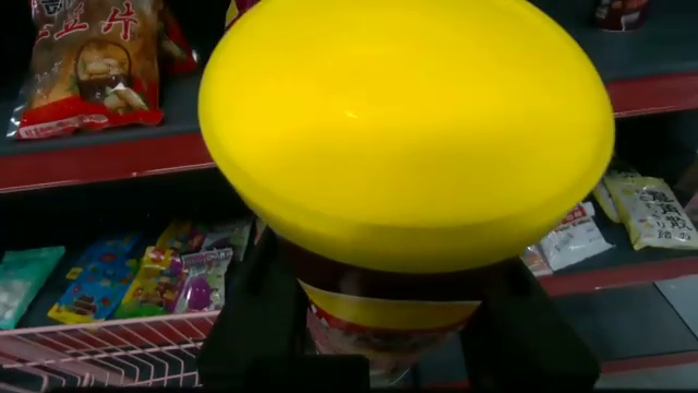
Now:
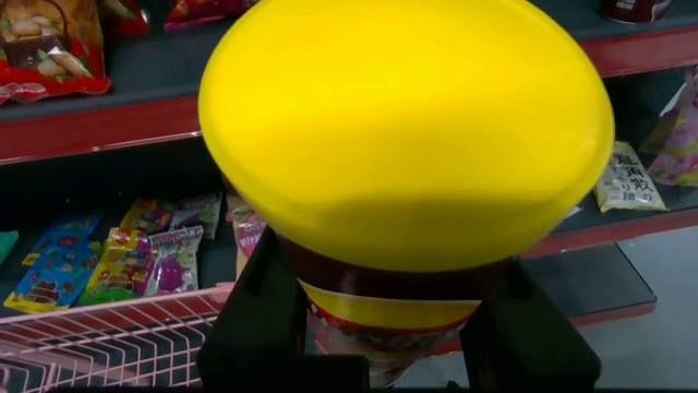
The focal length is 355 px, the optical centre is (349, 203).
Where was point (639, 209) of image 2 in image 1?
[677, 248]
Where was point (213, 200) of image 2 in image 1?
[243, 224]
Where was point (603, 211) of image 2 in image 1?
[637, 249]
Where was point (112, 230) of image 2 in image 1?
[149, 249]
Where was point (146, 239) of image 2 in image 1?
[179, 259]
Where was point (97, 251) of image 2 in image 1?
[133, 268]
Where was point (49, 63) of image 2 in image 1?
[113, 98]
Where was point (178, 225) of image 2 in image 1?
[209, 246]
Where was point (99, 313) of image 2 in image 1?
[135, 327]
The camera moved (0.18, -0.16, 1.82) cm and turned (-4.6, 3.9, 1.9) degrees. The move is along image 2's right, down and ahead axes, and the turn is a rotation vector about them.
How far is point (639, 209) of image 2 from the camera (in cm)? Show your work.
In image 1: (677, 248)
Lens distortion: small
Corrected for the turn = (677, 248) rotated by (4.6, -3.9, -1.9) degrees = (634, 208)
Shift in x = 634 - 639 = -5 px, too small to triangulate
Depth by eye ≈ 72.9 cm
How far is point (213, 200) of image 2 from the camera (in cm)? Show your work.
In image 1: (243, 224)
Lens distortion: small
Corrected for the turn = (243, 224) rotated by (4.6, -3.9, -1.9) degrees = (217, 200)
Shift in x = 217 - 213 = 4 px, too small to triangulate
Depth by eye ≈ 81.1 cm
